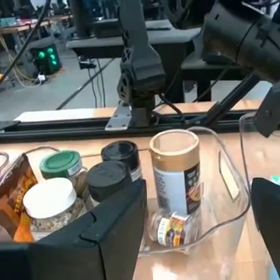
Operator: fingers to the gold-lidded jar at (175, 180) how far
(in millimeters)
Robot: Around 179 millimetres.
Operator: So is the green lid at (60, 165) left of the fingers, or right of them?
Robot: Left.
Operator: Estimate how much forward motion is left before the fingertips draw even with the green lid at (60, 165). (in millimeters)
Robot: Around 154 millimetres.
